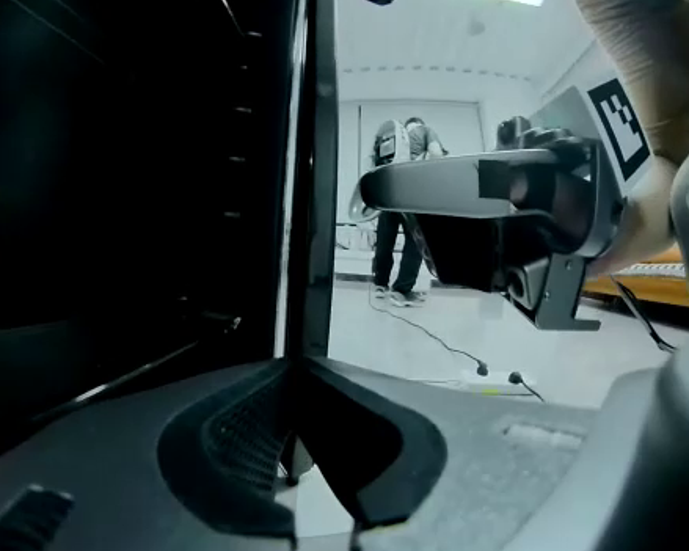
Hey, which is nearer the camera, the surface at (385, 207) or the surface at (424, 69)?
The surface at (385, 207).

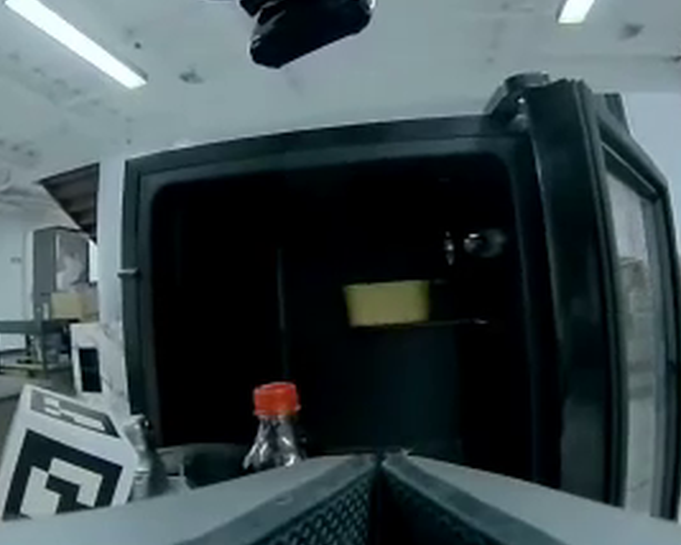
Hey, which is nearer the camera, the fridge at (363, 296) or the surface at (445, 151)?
The surface at (445, 151).

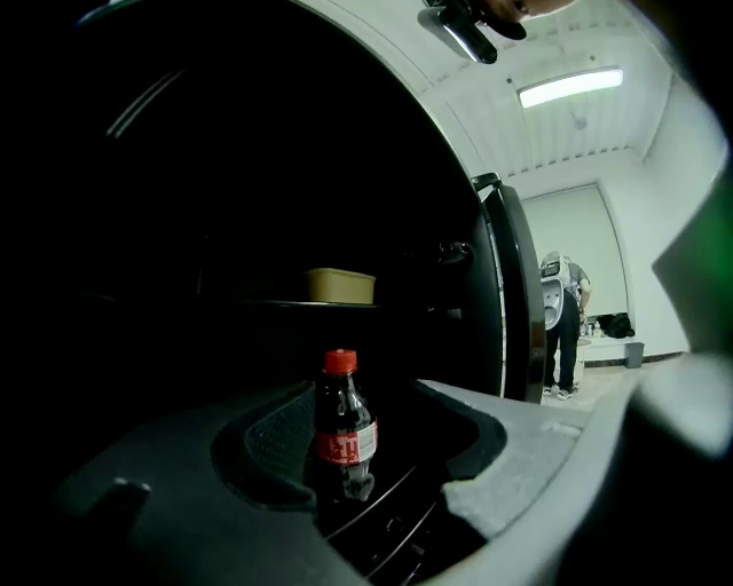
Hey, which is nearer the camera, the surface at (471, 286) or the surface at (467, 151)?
The surface at (471, 286).

